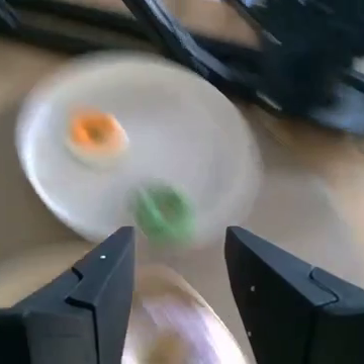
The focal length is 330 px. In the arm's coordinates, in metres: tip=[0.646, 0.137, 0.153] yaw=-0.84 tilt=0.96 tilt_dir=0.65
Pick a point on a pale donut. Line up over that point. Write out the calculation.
Pale donut: at (164, 324)
Going straight down, the gripper lands at: (151, 312)
Offset right in the picture ~ 0.007 m
Offset up in the picture ~ -0.007 m
Picture right, in the arm's axes = (cos(yaw), sin(yaw)) = (cos(-0.84), sin(-0.84)) = (0.667, -0.745)
Picture up, in the arm's axes = (-sin(yaw), cos(yaw)) = (0.745, 0.667)
Move = offset right * picture right + offset up * picture up = 0.007 * (0.667, -0.745) + (-0.007) * (0.745, 0.667) = (-0.001, -0.010) m
Goal = tip + move = (0.646, 0.137) + (-0.001, -0.010) = (0.645, 0.127) m
Length of the move = sqrt((-0.001)**2 + (-0.010)**2) = 0.010 m
Lined up already (within 0.02 m)? 0.010 < 0.02, so yes
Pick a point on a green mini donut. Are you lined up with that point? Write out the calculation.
Green mini donut: at (164, 209)
Going straight down, the gripper lands at: (151, 312)
Offset right in the picture ~ 0.010 m
Offset up in the picture ~ 0.078 m
Picture right, in the arm's axes = (cos(yaw), sin(yaw)) = (cos(-0.84), sin(-0.84)) = (0.667, -0.745)
Picture up, in the arm's axes = (-sin(yaw), cos(yaw)) = (0.745, 0.667)
Move = offset right * picture right + offset up * picture up = 0.010 * (0.667, -0.745) + 0.078 * (0.745, 0.667) = (0.065, 0.045) m
Goal = tip + move = (0.646, 0.137) + (0.065, 0.045) = (0.711, 0.182) m
Length of the move = sqrt(0.065**2 + 0.045**2) = 0.079 m
Lined up (within 0.02 m)? 0.079 >= 0.02, so no
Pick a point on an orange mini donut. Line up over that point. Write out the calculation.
Orange mini donut: at (96, 133)
Going straight down, the gripper lands at: (151, 312)
Offset right in the picture ~ -0.048 m
Offset up in the picture ~ 0.146 m
Picture right, in the arm's axes = (cos(yaw), sin(yaw)) = (cos(-0.84), sin(-0.84)) = (0.667, -0.745)
Picture up, in the arm's axes = (-sin(yaw), cos(yaw)) = (0.745, 0.667)
Move = offset right * picture right + offset up * picture up = -0.048 * (0.667, -0.745) + 0.146 * (0.745, 0.667) = (0.077, 0.133) m
Goal = tip + move = (0.646, 0.137) + (0.077, 0.133) = (0.723, 0.270) m
Length of the move = sqrt(0.077**2 + 0.133**2) = 0.154 m
Lined up already (within 0.02 m)? 0.154 >= 0.02, so no
